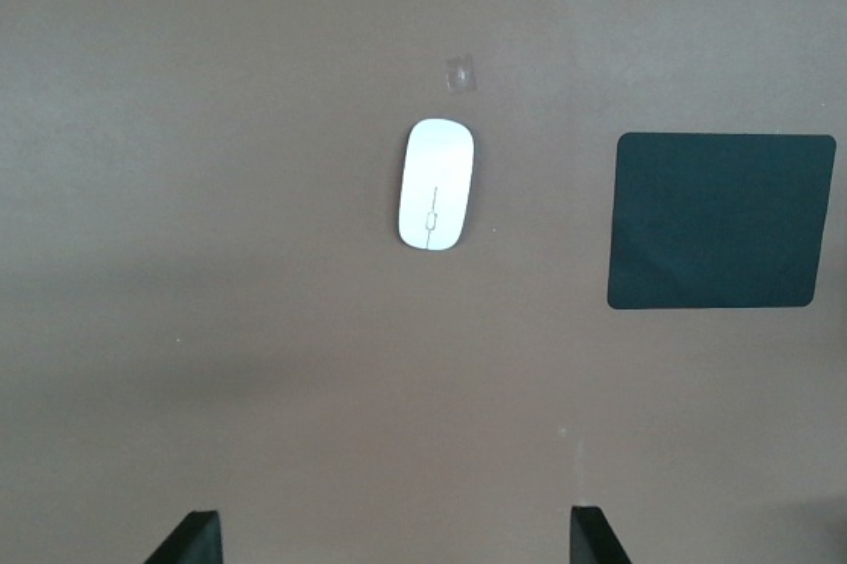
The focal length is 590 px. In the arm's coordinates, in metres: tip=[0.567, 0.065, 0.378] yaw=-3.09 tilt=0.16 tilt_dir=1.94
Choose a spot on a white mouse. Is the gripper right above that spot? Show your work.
White mouse: at (439, 156)
Going straight down, the gripper lands at: (401, 262)
Gap right in the image ~ 0.035 m
Gap up in the image ~ 0.094 m
Image right, in the arm's axes = (cos(yaw), sin(yaw)) = (cos(-3.09), sin(-3.09)) = (-0.999, -0.052)
Image up, in the arm's axes = (-sin(yaw), cos(yaw)) = (0.052, -0.999)
Move = gap right * image right + gap up * image up = 0.035 * (-0.999, -0.052) + 0.094 * (0.052, -0.999) = (-0.030, -0.096) m
Goal = tip + move = (0.567, 0.065) + (-0.030, -0.096) = (0.537, -0.031) m
Distance to move = sqrt((-0.030)**2 + (-0.096)**2) = 0.101 m
Lined up (within 0.02 m)? 0.101 >= 0.02, so no
